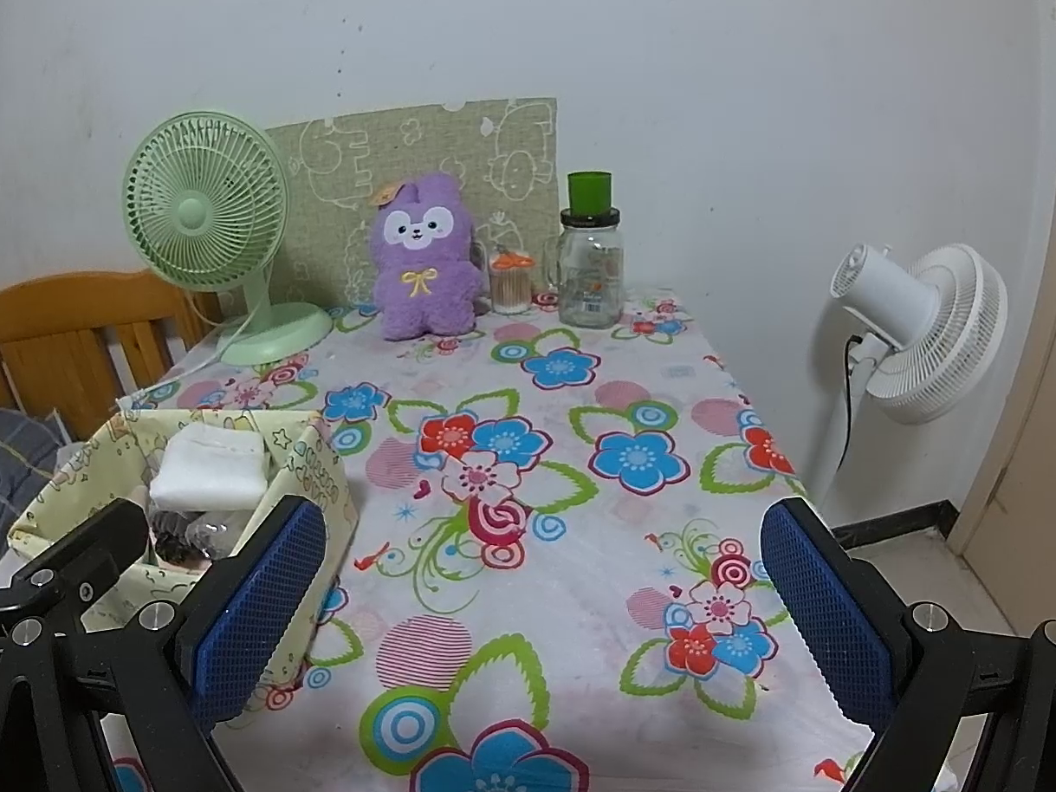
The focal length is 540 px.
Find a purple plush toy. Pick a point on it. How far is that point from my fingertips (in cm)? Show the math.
Where the fingertips would meet: pixel (546, 497), depth ≈ 12.9 cm
Purple plush toy: pixel (423, 231), depth ≈ 65.5 cm
Forward = object depth - fingertip depth = 65.5 - 12.9 = 52.6 cm
Right of the fingertips ≈ -15.2 cm
Down from the fingertips ≈ -18.6 cm
Total distance = √(forward² + right² + down²) = √(52.6² + (-15.2)² + (-18.6)²) = 57.8 cm
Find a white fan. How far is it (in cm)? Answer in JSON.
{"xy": [937, 317], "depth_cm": 60.6}
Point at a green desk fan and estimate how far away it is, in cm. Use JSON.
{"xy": [206, 180], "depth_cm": 48.3}
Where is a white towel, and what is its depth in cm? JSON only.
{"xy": [210, 470], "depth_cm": 25.7}
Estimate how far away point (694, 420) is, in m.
0.474
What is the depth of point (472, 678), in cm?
25.4
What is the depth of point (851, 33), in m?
0.625
